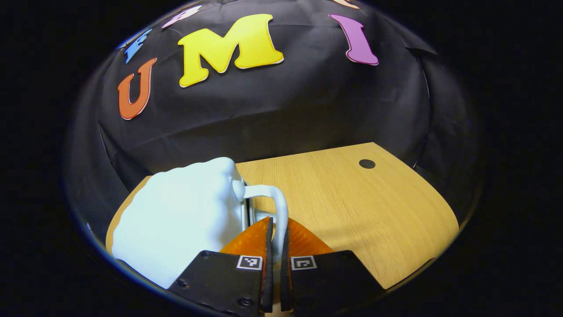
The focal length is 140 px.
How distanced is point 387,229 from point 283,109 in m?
0.44

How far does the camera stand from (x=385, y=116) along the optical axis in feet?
1.42

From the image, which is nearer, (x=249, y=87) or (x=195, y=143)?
(x=249, y=87)

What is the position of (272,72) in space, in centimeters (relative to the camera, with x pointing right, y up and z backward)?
(-2.4, 29.4, -33.6)

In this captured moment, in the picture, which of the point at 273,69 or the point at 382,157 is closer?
the point at 273,69

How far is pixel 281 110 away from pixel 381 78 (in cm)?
42.8

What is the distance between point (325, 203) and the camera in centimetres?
27.8

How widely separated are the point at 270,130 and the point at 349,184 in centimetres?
29.7

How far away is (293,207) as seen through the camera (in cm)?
28.1

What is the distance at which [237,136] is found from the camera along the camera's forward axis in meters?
0.44

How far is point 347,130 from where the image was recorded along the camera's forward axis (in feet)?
1.51

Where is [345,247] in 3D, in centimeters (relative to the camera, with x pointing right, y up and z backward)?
(10.8, -16.3, -17.5)

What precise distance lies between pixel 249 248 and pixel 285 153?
0.43 m

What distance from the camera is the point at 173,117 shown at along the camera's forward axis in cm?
36.8

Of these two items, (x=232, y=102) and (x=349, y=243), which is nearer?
(x=349, y=243)

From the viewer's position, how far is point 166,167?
0.47m

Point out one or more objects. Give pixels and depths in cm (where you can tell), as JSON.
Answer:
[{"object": "pale suitcase", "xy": [180, 220]}, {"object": "wooden table", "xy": [352, 207], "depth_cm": 25.3}]

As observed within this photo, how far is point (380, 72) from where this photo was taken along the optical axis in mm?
328
